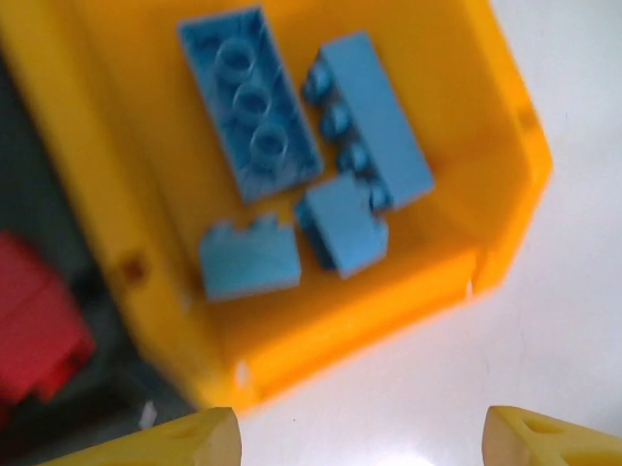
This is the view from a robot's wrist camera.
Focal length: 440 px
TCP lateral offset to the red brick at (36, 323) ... 97 millimetres to the left
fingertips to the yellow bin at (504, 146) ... 44 millimetres to the right; 47 millimetres up; 68 millimetres forward
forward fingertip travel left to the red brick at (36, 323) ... 40 millimetres
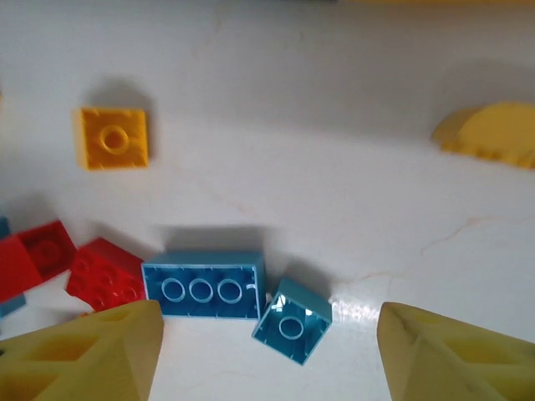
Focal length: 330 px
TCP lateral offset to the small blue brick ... 12 millimetres to the right
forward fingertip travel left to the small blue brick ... 60 millimetres
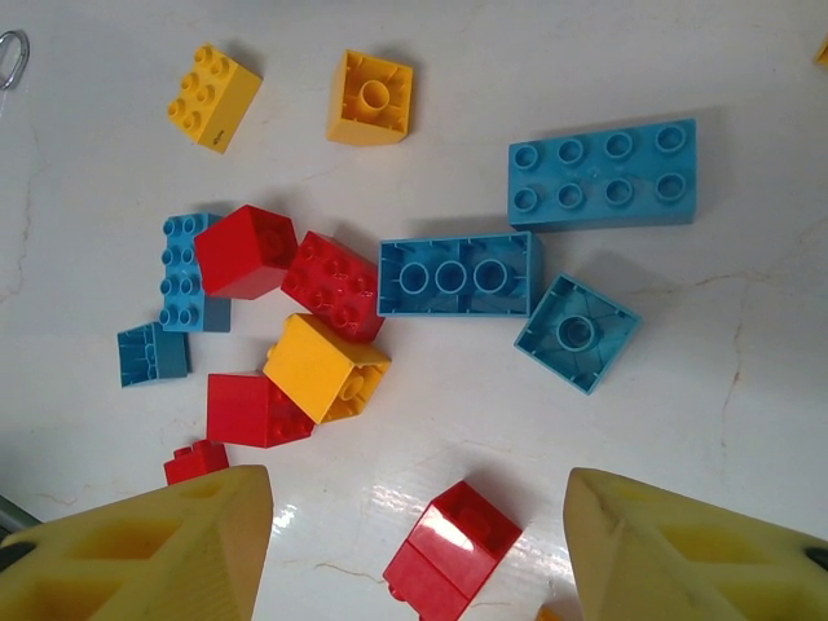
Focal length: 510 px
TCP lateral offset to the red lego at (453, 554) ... 13 millimetres to the right
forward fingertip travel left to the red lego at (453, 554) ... 55 millimetres
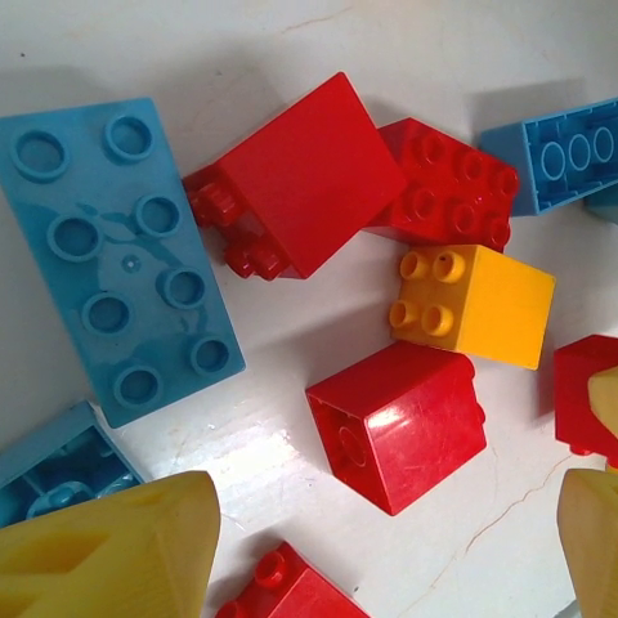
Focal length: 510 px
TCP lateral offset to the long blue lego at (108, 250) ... 56 millimetres to the left
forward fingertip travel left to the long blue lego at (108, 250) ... 26 millimetres
